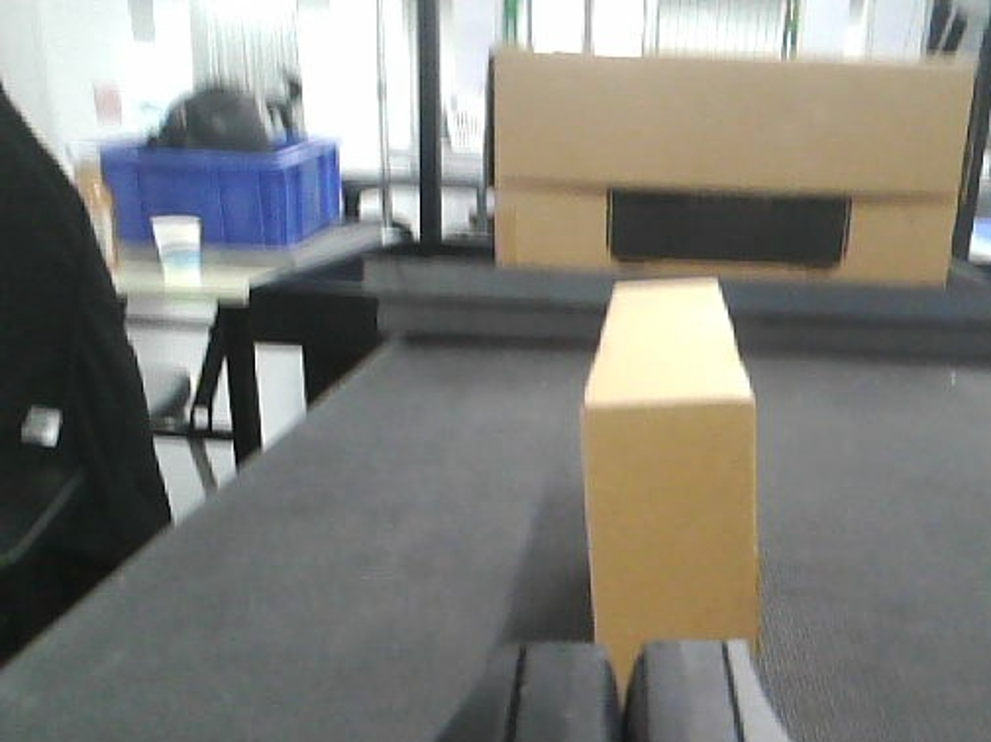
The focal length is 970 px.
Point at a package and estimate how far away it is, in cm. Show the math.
Position in the image: (668, 483)
Opposite edges: (584, 488), (755, 483)
Span in the image = √((755 - 584)² + (488 - 483)²) = 171 px
True span ≈ 5.4 cm
Distance from the camera = focal length × true span / span in the image = 970 × 5.4 / 171 = 30.6 cm
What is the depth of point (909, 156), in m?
0.94
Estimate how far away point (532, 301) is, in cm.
100.8
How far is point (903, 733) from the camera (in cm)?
38.5
